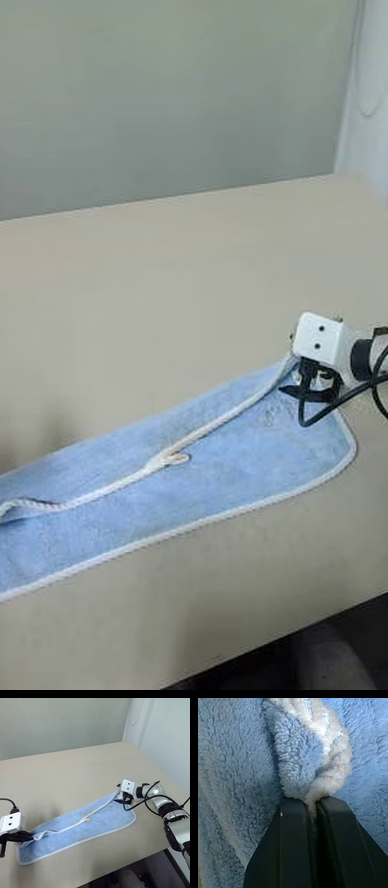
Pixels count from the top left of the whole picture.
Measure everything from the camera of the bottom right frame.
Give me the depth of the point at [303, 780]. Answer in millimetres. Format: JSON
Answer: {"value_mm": 88}
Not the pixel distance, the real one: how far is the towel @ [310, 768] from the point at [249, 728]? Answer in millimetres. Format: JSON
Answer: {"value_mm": 22}
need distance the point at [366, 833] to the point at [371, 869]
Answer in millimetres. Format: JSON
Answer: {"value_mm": 10}
